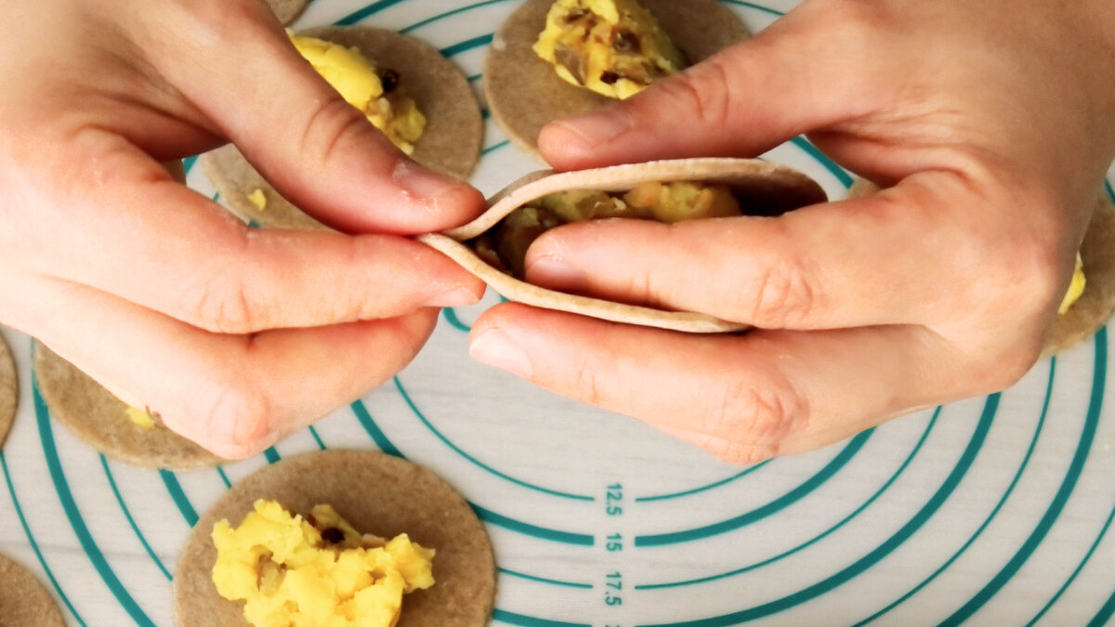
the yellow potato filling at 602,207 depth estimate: 30.8 cm
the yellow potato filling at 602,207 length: 5.6 cm
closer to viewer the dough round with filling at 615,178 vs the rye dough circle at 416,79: the dough round with filling
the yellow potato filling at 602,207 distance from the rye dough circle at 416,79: 15.8 cm
